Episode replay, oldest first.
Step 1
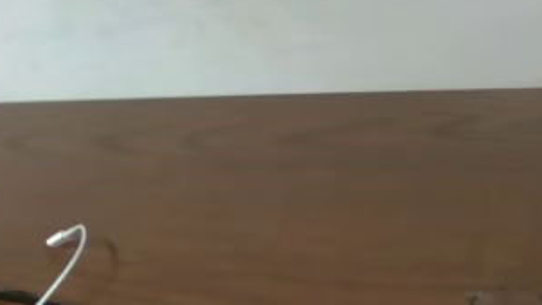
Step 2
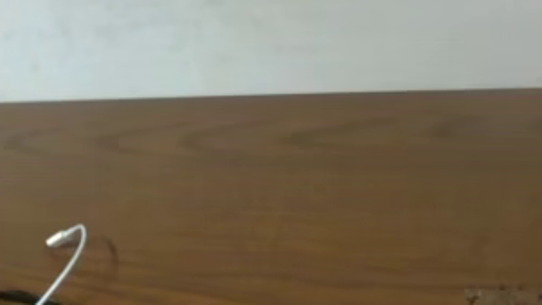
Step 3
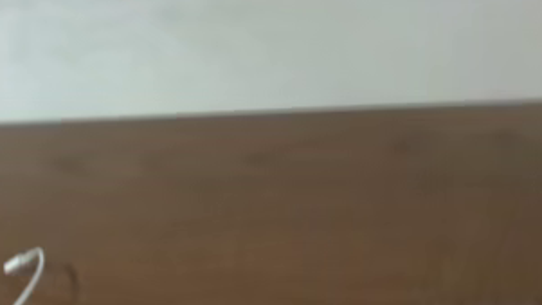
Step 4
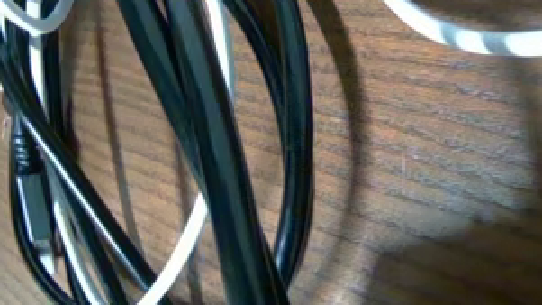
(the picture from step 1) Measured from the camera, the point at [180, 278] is 390 millimeters away.
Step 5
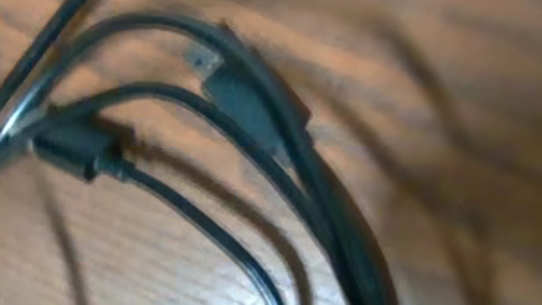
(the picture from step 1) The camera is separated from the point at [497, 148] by 473 millimeters.
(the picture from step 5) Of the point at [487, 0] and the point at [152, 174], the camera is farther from the point at [152, 174].
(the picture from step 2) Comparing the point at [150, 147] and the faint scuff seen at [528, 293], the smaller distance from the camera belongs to the faint scuff seen at [528, 293].
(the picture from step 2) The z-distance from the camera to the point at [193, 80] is 651 millimeters.
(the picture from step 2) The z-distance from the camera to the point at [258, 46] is 614 millimeters.
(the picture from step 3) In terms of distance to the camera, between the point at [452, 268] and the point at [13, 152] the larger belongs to the point at [13, 152].
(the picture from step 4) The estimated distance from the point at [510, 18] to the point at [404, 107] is 22 millimeters.
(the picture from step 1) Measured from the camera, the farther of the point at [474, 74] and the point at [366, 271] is the point at [474, 74].
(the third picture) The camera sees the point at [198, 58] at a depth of 618 millimeters.
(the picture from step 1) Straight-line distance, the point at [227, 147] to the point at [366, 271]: 218 millimeters.
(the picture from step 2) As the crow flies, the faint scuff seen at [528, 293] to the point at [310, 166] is 211 millimeters.
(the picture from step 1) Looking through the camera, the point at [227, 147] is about 545 millimeters away.
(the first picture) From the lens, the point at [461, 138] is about 496 millimeters away.
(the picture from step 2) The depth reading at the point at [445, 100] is 563 millimeters.
